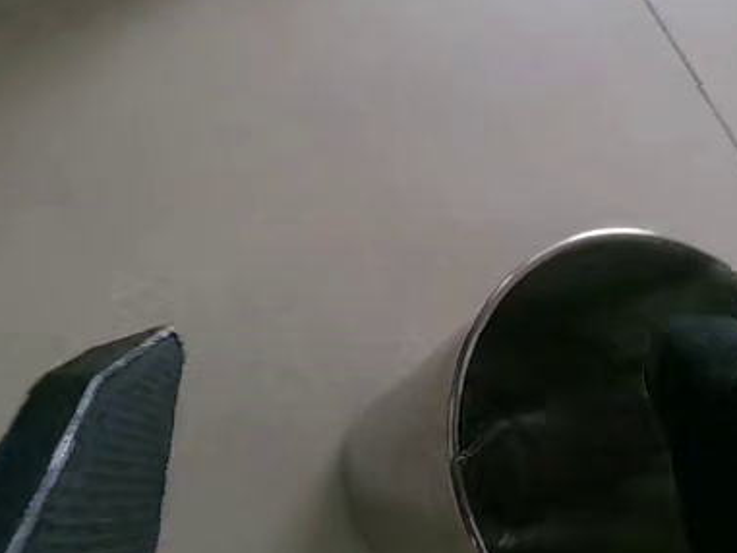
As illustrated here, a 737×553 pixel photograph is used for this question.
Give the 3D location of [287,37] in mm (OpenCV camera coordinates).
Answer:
(-24, -70, 225)

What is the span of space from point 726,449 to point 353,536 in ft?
0.377

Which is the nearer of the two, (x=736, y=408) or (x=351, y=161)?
(x=736, y=408)

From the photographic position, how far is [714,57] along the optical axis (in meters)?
0.287

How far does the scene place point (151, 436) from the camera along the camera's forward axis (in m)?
0.084

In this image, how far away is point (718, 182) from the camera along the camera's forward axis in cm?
26.6

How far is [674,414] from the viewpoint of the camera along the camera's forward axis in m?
0.089

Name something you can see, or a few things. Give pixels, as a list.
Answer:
- cup (592,457)

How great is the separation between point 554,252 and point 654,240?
17 millimetres

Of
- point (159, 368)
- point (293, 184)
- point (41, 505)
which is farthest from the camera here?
point (293, 184)

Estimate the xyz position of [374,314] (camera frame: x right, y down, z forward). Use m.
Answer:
(0.001, 0.010, 0.201)

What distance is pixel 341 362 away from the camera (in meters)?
0.193

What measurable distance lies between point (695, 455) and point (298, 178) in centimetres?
14.4

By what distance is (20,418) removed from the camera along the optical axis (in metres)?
0.067

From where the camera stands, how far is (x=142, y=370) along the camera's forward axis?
0.272 feet

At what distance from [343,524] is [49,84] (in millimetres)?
133

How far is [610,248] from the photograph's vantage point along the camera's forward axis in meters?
0.134

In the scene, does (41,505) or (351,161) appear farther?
(351,161)
